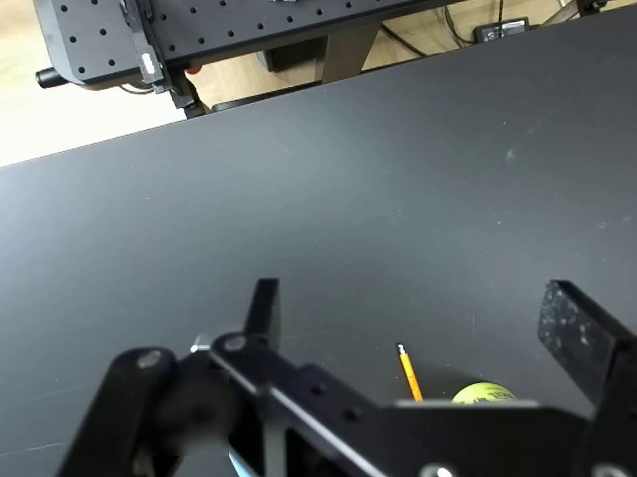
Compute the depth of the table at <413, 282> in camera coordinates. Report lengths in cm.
52.7 cm

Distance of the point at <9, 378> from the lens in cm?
52.2 cm

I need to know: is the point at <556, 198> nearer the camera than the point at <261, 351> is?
no

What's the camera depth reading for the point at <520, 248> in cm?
52.8 cm

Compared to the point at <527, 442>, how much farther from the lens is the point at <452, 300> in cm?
44.4 cm

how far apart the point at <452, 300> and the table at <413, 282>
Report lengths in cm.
4.8 cm

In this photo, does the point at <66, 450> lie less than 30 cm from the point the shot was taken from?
no

